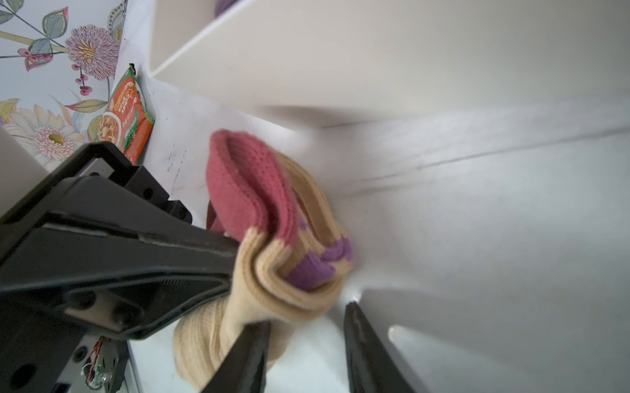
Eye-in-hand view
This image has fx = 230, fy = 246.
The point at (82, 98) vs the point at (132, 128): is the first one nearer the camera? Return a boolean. false
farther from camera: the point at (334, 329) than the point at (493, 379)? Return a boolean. true
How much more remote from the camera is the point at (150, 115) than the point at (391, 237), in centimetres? about 18 cm
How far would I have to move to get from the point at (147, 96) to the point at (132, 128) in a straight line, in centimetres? about 5 cm
